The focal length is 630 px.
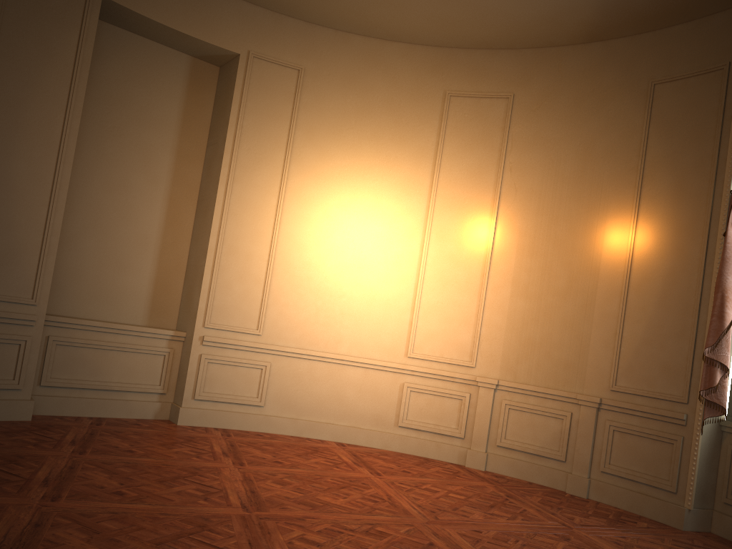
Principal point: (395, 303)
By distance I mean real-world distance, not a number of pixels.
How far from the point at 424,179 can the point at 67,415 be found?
411 cm

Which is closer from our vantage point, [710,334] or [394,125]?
[710,334]

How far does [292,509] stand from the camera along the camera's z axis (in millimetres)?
3929

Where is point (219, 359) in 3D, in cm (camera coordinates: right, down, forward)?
(-175, 56, 630)

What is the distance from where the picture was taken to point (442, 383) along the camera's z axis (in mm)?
6423

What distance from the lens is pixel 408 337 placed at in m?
6.54

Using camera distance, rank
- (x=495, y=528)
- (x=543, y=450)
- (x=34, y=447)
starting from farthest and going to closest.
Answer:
(x=543, y=450) > (x=34, y=447) > (x=495, y=528)

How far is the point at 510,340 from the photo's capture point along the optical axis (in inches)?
245

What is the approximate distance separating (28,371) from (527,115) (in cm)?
518

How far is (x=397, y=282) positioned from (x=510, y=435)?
1914 millimetres

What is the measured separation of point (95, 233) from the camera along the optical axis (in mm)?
6114

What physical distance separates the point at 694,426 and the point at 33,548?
4.51 meters

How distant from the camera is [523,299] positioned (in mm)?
6198

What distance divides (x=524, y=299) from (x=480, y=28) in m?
2.70

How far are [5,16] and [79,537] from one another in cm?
416

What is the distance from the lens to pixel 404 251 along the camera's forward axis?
661cm

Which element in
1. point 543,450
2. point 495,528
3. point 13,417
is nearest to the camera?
point 495,528

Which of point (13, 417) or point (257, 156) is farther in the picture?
point (257, 156)

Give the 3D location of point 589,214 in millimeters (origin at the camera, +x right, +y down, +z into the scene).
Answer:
(1823, -835, 5952)

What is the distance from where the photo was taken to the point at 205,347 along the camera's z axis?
6258 mm

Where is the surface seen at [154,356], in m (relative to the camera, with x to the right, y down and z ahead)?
(-2.37, 0.52, 6.24)

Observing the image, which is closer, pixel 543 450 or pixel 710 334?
pixel 710 334

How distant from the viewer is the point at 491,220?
643 cm
